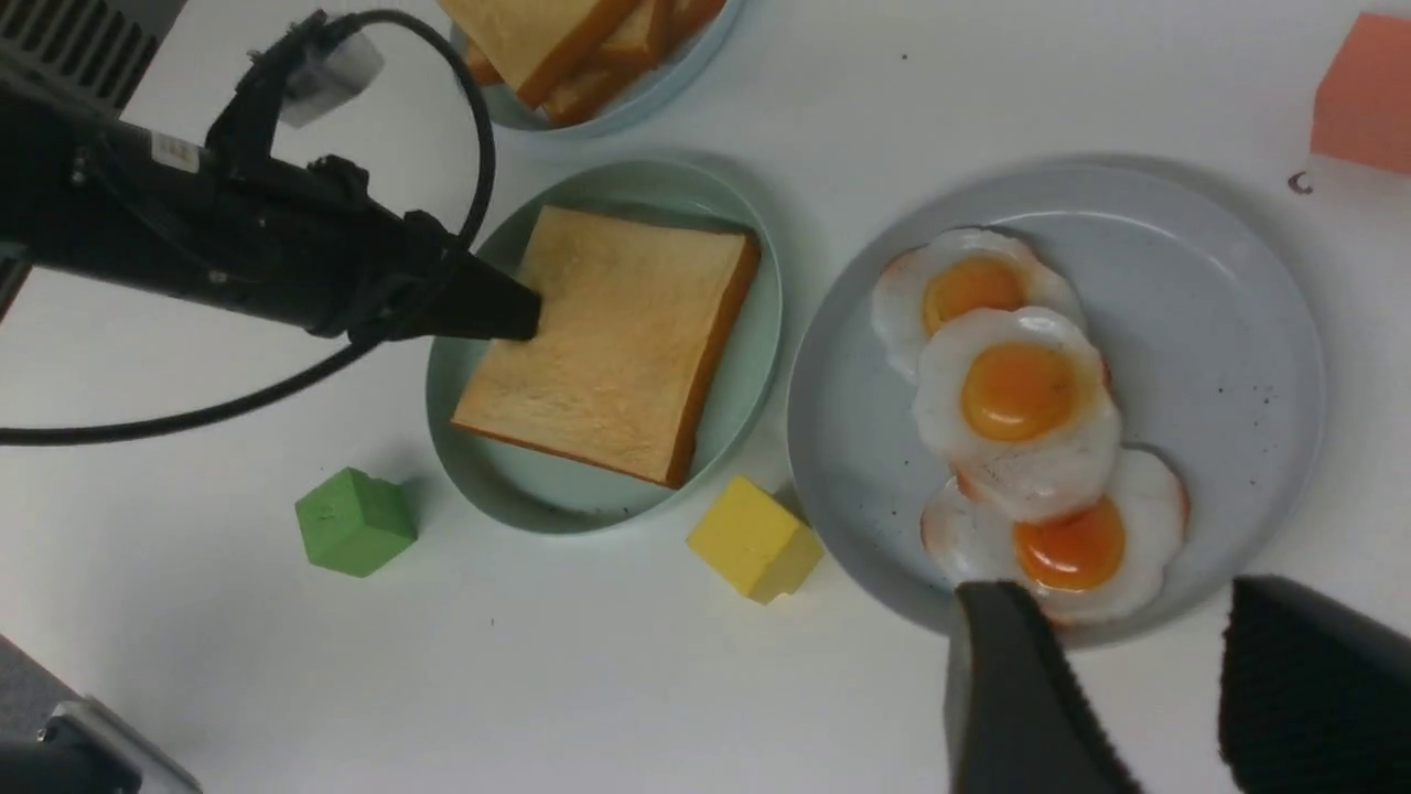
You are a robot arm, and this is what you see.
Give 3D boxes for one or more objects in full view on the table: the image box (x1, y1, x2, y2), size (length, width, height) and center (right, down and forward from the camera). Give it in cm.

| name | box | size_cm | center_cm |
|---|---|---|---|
| yellow cube | [688, 478, 823, 604] | [3.7, 3.4, 3.6] | [2.4, 5.9, 38.5] |
| green cube | [295, 468, 417, 578] | [4.0, 3.6, 3.7] | [-16.1, 6.2, 48.0] |

